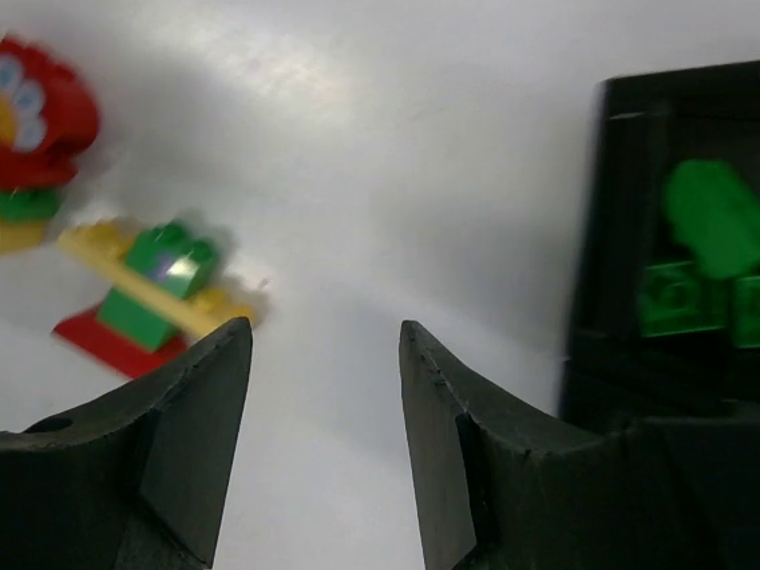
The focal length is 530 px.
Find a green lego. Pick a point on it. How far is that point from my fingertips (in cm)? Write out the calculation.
Where the fingertips would meet: at (323, 331), depth ~ 14.9 cm
Green lego: at (681, 301), depth ~ 22.2 cm
Ahead = object depth - fingertip depth = 22.2 - 14.9 = 7.3 cm
Right of the fingertips ~ 15.0 cm
Down from the fingertips ~ -0.3 cm
Total distance = sqrt(ahead**2 + right**2 + down**2) = sqrt(7.3**2 + 15.0**2 + (-0.3)**2) = 16.7 cm
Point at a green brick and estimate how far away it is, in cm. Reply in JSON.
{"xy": [20, 205], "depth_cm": 23.9}
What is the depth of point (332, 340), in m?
0.268
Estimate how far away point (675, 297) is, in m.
0.222
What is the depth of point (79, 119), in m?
0.241
